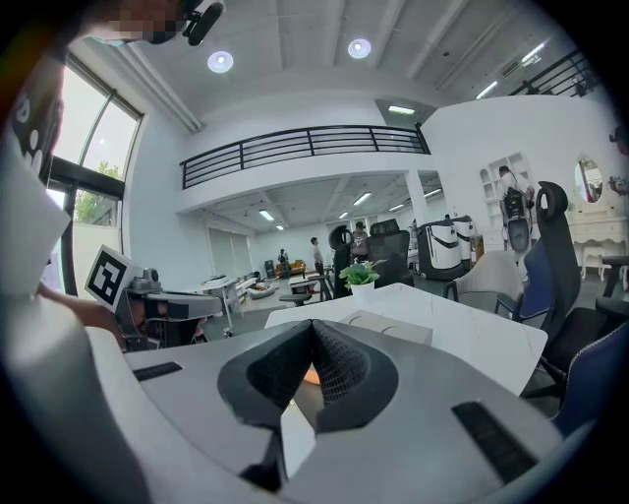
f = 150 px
Depth comparison between the spot at (x=182, y=252) and the spot at (x=293, y=246): which is farther?
(A) the spot at (x=293, y=246)
(B) the spot at (x=182, y=252)
A

Which is closer to where the photo was taken from, the spot at (x=428, y=205) or the spot at (x=295, y=147)?
(A) the spot at (x=295, y=147)
(B) the spot at (x=428, y=205)
A

Distance between the spot at (x=428, y=205) and the spot at (x=282, y=145) please
(A) 9.6 ft
(B) 32.6 ft
(C) 17.7 ft
C

Who's closer to the camera, the spot at (x=327, y=189) or the spot at (x=375, y=154)?
(A) the spot at (x=327, y=189)
(B) the spot at (x=375, y=154)
B

dist the spot at (x=327, y=189) to the spot at (x=375, y=154)?
(A) 10.1 ft
(B) 19.8 ft
(C) 5.1 ft
C

At what distance from the camera does the spot at (x=282, y=145) appear?
(A) 9.1 ft
(B) 15.4 ft
(C) 25.9 ft
(D) 43.6 ft
A

